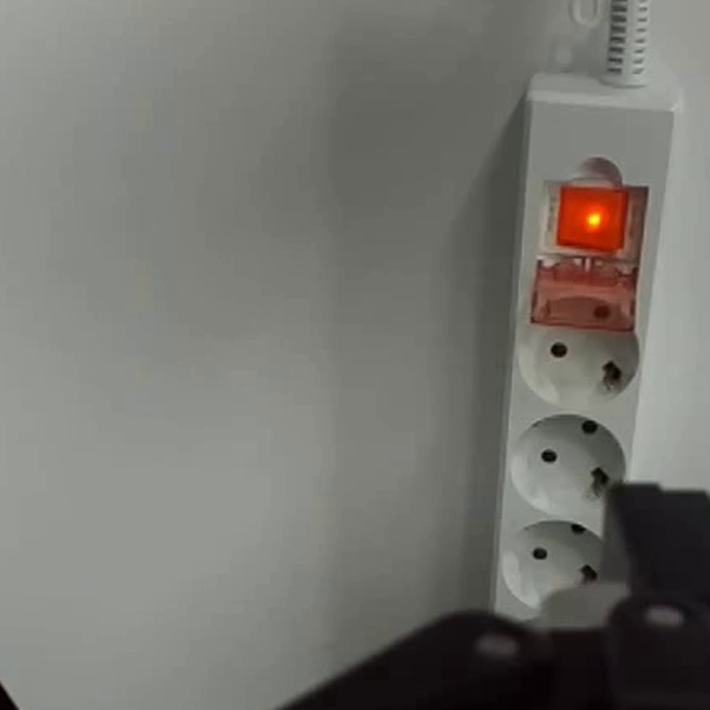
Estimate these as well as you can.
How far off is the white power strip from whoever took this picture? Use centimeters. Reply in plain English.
It's roughly 37 centimeters from the lens.
